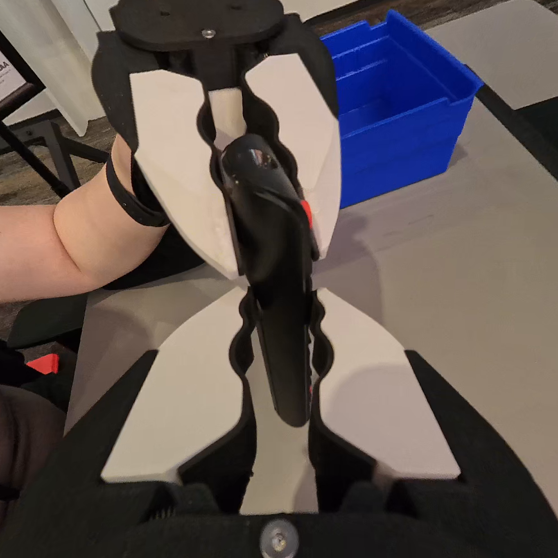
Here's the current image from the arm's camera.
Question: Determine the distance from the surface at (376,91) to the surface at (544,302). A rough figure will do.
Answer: It comes to 38 cm.

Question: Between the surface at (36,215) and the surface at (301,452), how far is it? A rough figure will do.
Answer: It's about 35 cm.

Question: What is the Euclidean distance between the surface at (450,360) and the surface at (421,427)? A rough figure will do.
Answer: That's roughly 25 cm.

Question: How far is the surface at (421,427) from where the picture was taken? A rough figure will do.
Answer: I'd estimate 7 cm.

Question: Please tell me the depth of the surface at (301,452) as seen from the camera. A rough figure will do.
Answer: Around 27 cm.

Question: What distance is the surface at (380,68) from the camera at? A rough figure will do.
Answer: About 49 cm from the camera.

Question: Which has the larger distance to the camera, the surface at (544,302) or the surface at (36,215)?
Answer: The farther one is the surface at (36,215).

